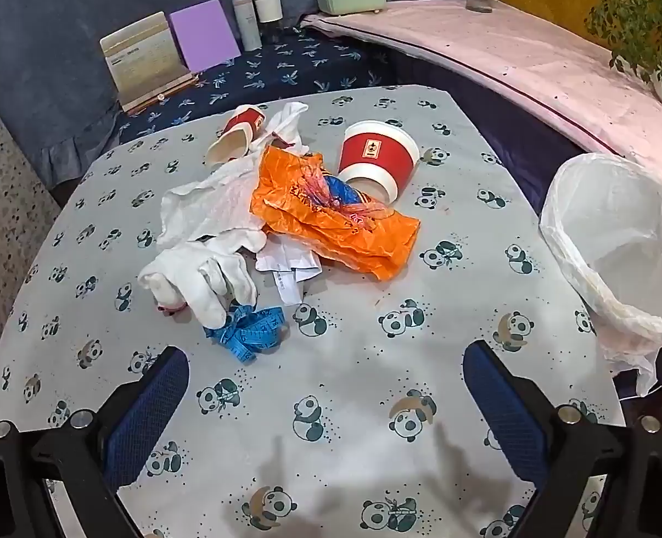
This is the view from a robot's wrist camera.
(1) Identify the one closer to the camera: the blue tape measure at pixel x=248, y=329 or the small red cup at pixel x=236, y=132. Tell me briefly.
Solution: It's the blue tape measure.
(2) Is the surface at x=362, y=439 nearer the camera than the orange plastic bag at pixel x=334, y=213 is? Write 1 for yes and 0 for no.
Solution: 1
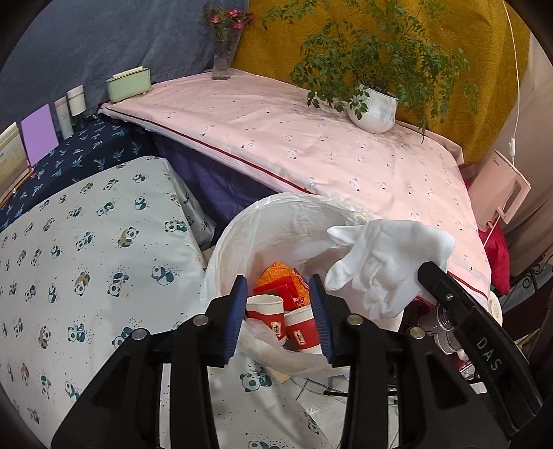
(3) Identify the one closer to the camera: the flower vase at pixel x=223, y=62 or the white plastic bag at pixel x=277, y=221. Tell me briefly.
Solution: It's the white plastic bag.
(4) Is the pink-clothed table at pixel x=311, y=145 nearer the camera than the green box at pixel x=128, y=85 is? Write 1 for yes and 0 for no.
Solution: 1
